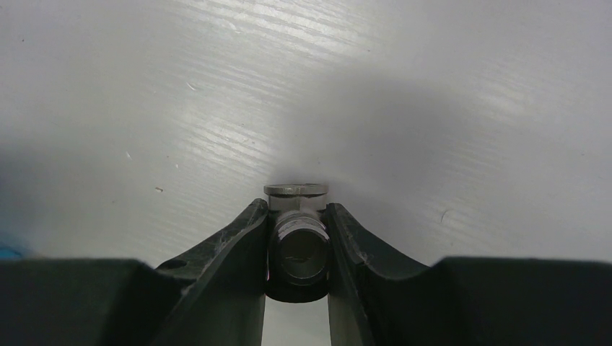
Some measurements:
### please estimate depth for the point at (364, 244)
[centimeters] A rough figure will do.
The point at (364, 244) sits about 9 centimeters away.

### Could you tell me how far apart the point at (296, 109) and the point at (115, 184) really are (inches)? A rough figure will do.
Just about 4 inches.

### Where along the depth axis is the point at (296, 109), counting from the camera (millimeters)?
Depth: 145 millimeters.

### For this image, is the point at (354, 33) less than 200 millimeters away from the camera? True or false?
true

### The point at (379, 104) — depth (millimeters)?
Somewhere near 141 millimeters.

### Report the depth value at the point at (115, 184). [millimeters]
164 millimeters.

